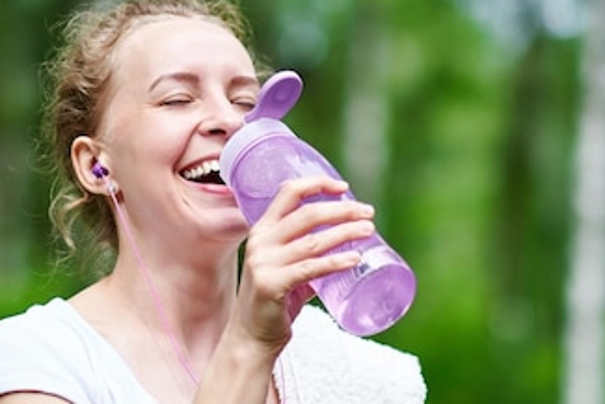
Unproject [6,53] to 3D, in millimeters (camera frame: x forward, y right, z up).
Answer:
(25041, -4642, 2335)

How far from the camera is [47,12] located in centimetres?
2299

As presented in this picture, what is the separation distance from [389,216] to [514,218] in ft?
6.47

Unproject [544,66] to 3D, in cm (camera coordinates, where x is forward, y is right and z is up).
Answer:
(2262, 341, 192)

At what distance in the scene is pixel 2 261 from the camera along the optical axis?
100.0 feet

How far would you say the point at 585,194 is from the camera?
15.1 m

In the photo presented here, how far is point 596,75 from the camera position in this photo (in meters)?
15.3

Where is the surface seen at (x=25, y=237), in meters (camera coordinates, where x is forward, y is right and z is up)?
(30.22, -5.25, -0.67)

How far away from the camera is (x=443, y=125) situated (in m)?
31.2

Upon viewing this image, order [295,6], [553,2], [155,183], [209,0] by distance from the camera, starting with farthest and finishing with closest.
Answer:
[295,6] → [553,2] → [209,0] → [155,183]

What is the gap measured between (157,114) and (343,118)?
22.4m

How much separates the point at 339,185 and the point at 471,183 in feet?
125

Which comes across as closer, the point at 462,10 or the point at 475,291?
the point at 462,10

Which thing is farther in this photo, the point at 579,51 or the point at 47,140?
the point at 579,51

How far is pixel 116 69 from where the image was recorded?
7.71 feet

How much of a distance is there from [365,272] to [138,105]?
0.45 m

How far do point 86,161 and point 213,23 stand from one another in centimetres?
28

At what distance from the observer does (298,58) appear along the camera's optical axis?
26603 millimetres

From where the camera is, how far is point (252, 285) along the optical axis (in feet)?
6.13

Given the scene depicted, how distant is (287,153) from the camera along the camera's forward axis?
81.1 inches

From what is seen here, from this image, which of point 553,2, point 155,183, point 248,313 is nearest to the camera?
point 248,313

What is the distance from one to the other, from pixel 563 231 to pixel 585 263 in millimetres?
11389
